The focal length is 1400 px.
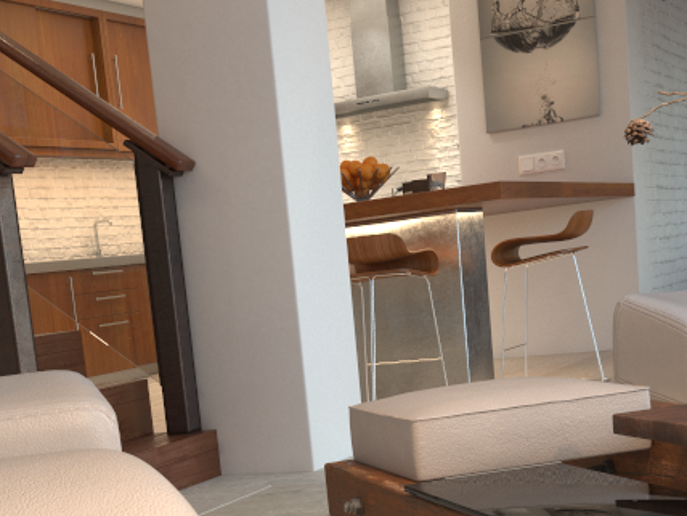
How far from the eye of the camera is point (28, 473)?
172cm

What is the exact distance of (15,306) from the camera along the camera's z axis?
3882 millimetres

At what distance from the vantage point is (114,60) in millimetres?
11087

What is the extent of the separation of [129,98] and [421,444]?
9.35 meters

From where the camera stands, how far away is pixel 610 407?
230 centimetres

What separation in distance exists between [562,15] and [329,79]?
3.79 meters

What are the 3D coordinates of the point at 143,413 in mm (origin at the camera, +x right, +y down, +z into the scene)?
(-682, 521, 4799)

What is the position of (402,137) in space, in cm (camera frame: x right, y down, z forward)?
(45, -93, 1185)

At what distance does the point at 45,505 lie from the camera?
1540mm

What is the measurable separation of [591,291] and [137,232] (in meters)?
4.30

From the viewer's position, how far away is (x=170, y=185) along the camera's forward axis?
15.6 feet

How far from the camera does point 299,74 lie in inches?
188

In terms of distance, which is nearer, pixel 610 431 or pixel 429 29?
pixel 610 431

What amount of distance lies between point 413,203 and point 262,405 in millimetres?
1812

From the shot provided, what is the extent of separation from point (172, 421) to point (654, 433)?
2.89 metres

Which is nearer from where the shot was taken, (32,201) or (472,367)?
(32,201)

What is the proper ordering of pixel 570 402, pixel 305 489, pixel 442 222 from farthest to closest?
pixel 442 222 > pixel 305 489 > pixel 570 402

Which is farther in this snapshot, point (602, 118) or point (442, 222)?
point (602, 118)

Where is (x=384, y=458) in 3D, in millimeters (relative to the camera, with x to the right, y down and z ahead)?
(71, 331, 2351)

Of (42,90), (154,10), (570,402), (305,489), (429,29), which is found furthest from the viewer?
(429,29)

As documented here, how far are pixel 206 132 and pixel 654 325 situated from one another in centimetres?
218

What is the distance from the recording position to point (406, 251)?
6.21 metres

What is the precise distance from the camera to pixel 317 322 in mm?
4737
